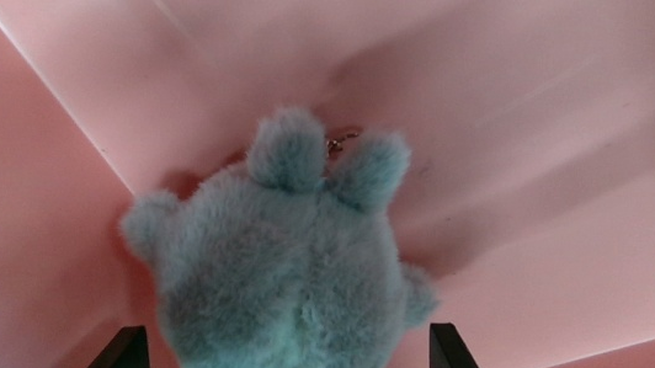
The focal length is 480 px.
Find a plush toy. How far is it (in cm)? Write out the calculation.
Location: (288, 296)
Opposite edges: (163, 334), (393, 238)
Size in the image = √((393 − 163)² + (334 − 238)²) = 249 px
Real size ≈ 7.8 cm
Distance = focal length × real size / size in the image = 480 × 7.8 / 249 = 15.0 cm
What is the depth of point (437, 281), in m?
0.21
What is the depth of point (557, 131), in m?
0.17
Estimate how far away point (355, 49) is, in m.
0.16
